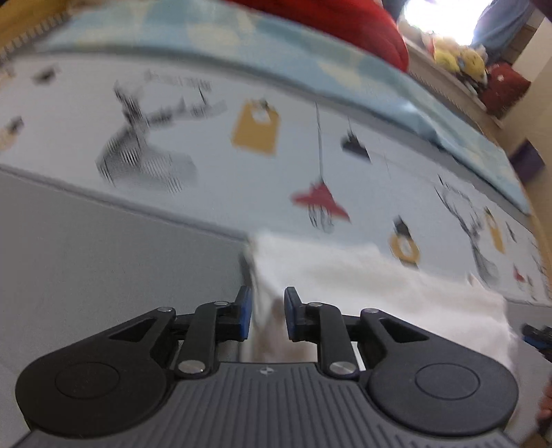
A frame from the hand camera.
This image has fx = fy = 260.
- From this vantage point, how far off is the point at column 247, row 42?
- 45.7 cm.
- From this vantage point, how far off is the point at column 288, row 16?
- 49.4 cm.
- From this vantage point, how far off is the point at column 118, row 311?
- 18.1 cm.
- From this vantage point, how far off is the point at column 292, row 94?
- 43.0 cm.
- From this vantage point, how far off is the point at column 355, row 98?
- 49.0 cm.
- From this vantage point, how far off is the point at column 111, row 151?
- 25.3 cm.
